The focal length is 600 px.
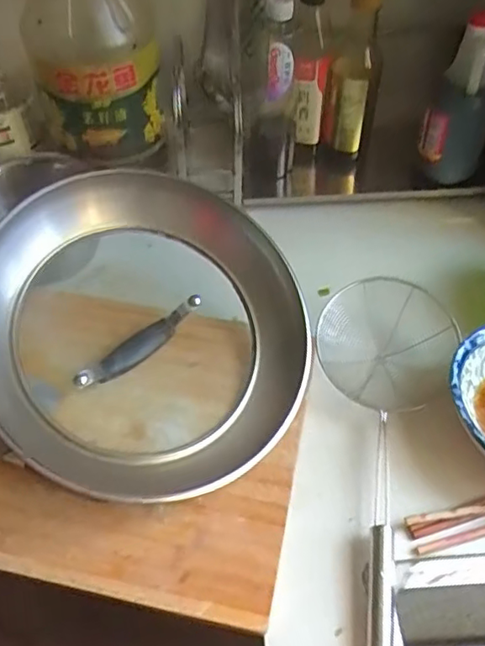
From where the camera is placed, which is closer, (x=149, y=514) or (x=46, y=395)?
(x=149, y=514)

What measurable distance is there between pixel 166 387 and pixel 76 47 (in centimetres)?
42.4

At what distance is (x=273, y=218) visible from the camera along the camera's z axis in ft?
2.686

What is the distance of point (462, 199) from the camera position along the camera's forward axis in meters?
0.788

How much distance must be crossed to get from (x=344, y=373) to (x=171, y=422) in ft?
0.631

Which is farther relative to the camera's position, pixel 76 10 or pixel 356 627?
pixel 76 10

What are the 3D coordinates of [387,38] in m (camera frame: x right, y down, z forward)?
(0.195, -0.384, 0.790)

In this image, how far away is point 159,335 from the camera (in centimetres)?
65.7

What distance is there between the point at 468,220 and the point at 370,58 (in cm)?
25.4

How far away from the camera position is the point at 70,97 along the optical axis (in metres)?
0.702

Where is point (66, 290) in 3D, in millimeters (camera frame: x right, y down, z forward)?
(-198, -37, 678)

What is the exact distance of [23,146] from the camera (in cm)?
77.6

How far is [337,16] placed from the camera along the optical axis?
738mm

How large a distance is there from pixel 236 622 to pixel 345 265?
18.94 inches

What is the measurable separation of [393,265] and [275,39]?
32.7 centimetres

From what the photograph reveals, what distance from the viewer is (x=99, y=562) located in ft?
1.727

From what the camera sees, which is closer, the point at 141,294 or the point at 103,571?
the point at 103,571

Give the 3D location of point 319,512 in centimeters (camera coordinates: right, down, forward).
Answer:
(7.4, 18.0, 57.8)

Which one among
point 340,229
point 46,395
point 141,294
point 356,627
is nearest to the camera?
point 356,627

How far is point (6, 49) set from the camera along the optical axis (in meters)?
0.757

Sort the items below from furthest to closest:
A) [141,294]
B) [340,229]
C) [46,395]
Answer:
[340,229] → [141,294] → [46,395]

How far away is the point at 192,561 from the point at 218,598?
1.46 inches

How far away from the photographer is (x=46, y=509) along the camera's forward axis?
0.557 meters
